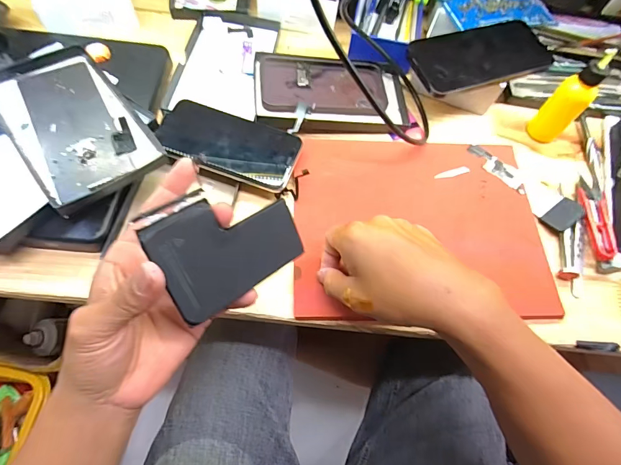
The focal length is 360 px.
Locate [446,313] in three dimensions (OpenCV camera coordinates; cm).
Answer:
(8.7, 5.2, 22.9)

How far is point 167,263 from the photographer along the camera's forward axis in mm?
196

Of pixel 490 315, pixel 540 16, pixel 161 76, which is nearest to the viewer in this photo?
pixel 490 315

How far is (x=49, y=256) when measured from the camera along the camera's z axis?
327 mm

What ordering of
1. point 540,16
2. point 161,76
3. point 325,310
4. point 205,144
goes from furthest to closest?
point 540,16
point 161,76
point 205,144
point 325,310

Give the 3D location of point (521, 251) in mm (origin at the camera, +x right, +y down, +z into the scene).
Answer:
(209, 19, 356)

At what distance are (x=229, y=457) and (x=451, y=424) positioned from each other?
0.875 ft

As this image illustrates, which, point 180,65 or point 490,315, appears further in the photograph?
point 180,65

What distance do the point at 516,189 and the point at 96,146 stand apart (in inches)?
16.45

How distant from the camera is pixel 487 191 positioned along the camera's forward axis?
1.252 ft

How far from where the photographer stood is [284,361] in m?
0.423

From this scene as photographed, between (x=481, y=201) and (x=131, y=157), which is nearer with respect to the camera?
(x=131, y=157)

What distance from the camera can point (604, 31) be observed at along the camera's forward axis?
0.491 meters

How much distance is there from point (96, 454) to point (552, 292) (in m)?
0.389

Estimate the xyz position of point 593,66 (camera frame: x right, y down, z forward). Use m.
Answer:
(0.272, -0.159, 0.344)

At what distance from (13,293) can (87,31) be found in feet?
0.987

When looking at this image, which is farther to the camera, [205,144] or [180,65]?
[180,65]

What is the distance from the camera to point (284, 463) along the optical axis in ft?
1.333

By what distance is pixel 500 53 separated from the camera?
39.7 centimetres

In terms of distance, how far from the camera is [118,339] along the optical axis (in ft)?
0.687

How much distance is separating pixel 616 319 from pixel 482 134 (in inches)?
9.00

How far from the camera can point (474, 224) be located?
14.59 inches

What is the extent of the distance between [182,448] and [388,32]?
55.4 cm
